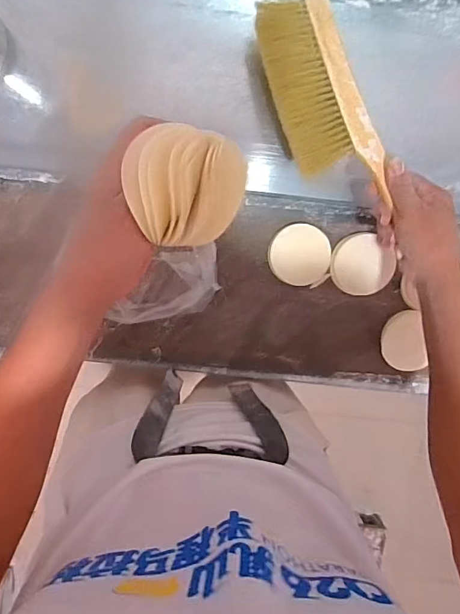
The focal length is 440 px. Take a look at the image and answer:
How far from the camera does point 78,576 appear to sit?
287 millimetres

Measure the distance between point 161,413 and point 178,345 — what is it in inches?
6.79

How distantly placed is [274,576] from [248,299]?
42.1cm

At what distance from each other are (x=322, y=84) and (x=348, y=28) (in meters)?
0.152

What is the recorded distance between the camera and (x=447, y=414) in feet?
1.519

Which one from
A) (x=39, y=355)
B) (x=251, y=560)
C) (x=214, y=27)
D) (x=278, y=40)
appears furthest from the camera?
(x=214, y=27)

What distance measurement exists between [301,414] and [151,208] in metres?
0.461

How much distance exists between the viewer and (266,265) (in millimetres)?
645

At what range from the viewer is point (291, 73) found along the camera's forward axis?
537 mm

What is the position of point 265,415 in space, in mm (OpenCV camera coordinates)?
(39, 129, 525)

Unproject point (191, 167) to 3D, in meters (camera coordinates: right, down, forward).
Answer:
(-0.027, -0.092, 0.287)

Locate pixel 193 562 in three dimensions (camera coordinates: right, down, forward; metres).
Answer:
(-0.026, 0.170, 0.292)

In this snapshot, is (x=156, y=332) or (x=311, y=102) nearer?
(x=311, y=102)

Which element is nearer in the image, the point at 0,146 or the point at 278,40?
the point at 278,40

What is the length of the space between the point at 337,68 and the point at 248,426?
1.432 ft

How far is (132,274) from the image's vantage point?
32.7 cm

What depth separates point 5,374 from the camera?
315 mm

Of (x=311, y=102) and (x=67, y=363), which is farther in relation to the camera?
(x=311, y=102)

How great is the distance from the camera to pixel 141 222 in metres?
0.293

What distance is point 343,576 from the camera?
297mm

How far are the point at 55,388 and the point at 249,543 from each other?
0.599 ft

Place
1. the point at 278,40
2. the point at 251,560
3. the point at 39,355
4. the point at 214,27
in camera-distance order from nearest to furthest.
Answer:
the point at 251,560, the point at 39,355, the point at 278,40, the point at 214,27

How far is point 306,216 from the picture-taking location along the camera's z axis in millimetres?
638
